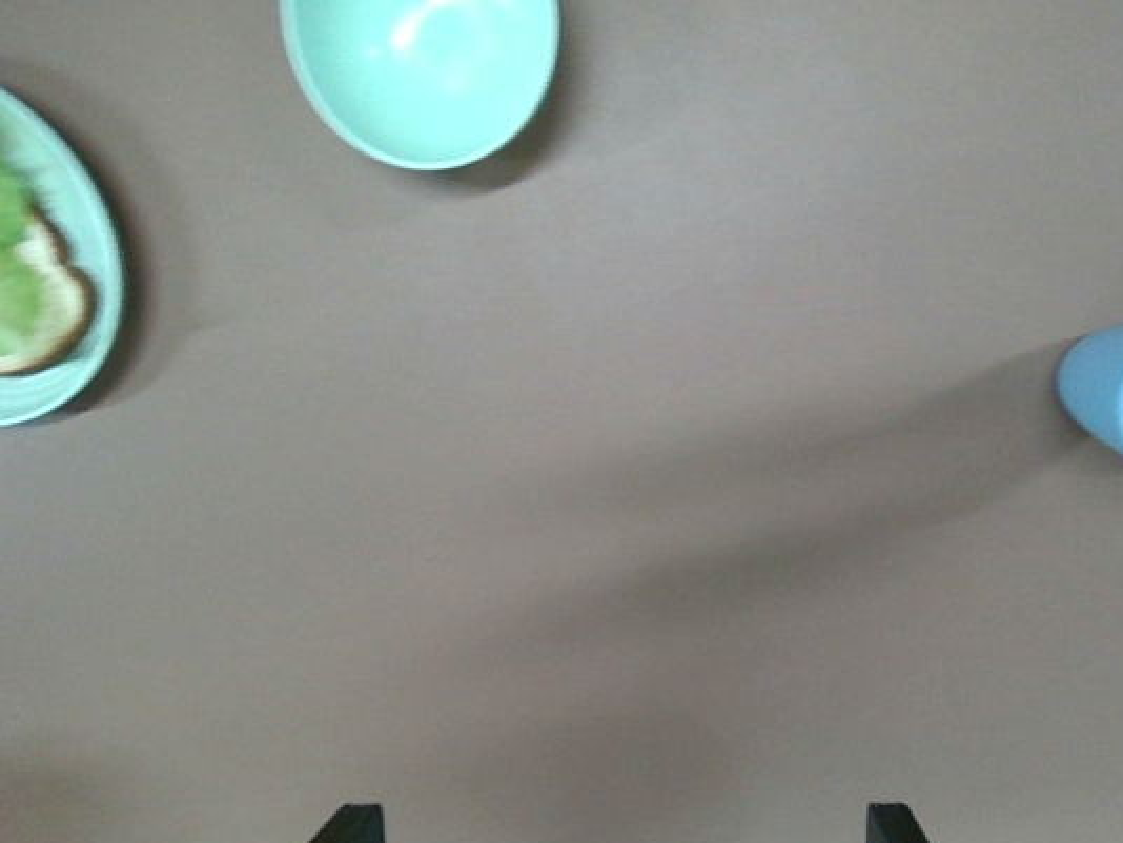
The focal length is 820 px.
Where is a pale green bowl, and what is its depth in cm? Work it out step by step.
Location: (427, 85)
Edges: (301, 85), (547, 85)
Apparent size = 547 − 301 = 246 px
Physical size ≈ 12.6 cm
Depth = focal length × physical size ÷ apparent size = 820 × 12.6 ÷ 246 = 42.0 cm
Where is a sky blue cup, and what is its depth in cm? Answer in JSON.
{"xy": [1119, 377], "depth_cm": 40.2}
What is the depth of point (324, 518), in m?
0.525
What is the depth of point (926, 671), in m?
0.544
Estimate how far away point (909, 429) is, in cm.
50.0
